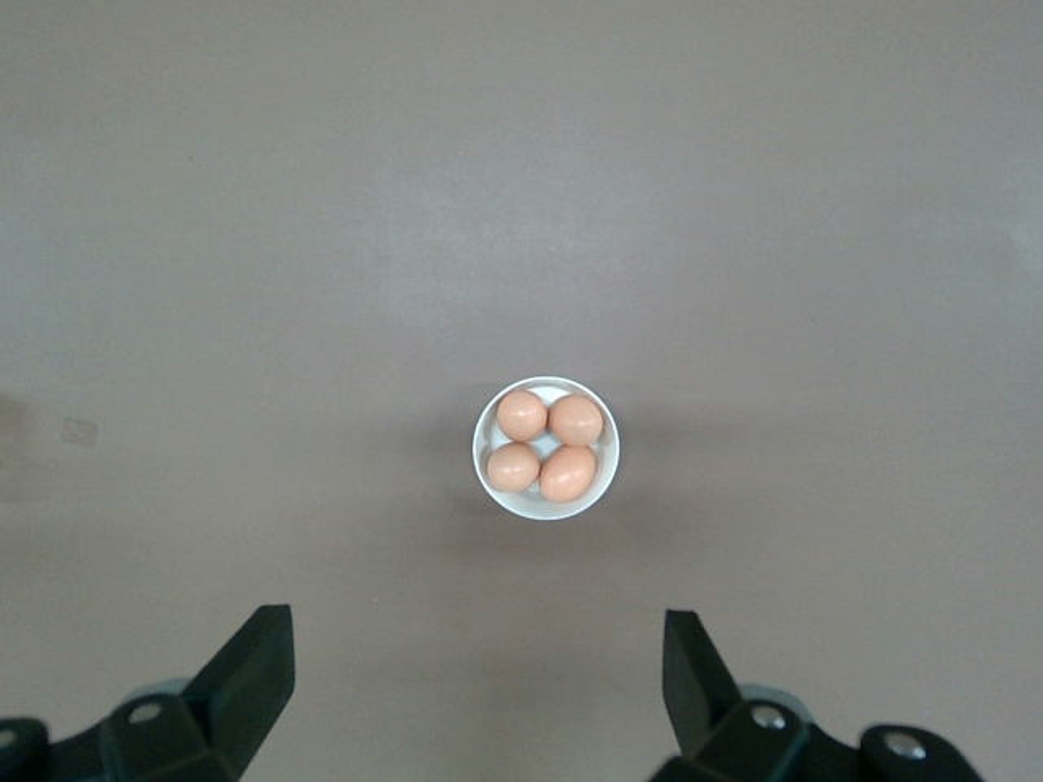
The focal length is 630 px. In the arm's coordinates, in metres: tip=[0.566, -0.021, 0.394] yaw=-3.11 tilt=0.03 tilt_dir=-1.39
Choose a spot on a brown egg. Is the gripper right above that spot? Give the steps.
Brown egg: pixel (566, 476)
Spot straight below the gripper: (510, 429)
Error right in the picture ≈ 0.045 m
Error up in the picture ≈ -0.038 m
Picture right, in the arm's axes = (cos(yaw), sin(yaw)) = (cos(-3.11), sin(-3.11)) = (-1.000, -0.032)
Picture up, in the arm's axes = (-sin(yaw), cos(yaw)) = (0.032, -1.000)
Move = error right × picture right + error up × picture up = 0.045 × (-1.000, -0.032) + (-0.038) × (0.032, -1.000) = (-0.046, 0.037) m
Goal = tip + move = (0.566, -0.021) + (-0.046, 0.037) = (0.520, 0.016) m
Length of the move = √((-0.046)² + 0.037²) = 0.059 m
Lined up (within 0.02 m)? 0.059 ≥ 0.02, so no
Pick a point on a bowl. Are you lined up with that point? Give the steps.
Bowl: pixel (527, 504)
Spot straight below the gripper: (510, 429)
Error right in the picture ≈ 0.013 m
Error up in the picture ≈ -0.064 m
Picture right, in the arm's axes = (cos(yaw), sin(yaw)) = (cos(-3.11), sin(-3.11)) = (-1.000, -0.032)
Picture up, in the arm's axes = (-sin(yaw), cos(yaw)) = (0.032, -1.000)
Move = error right × picture right + error up × picture up = 0.013 × (-1.000, -0.032) + (-0.064) × (0.032, -1.000) = (-0.015, 0.064) m
Goal = tip + move = (0.566, -0.021) + (-0.015, 0.064) = (0.551, 0.043) m
Length of the move = √((-0.015)² + 0.064²) = 0.066 m
Lined up (within 0.02 m)? 0.066 ≥ 0.02, so no
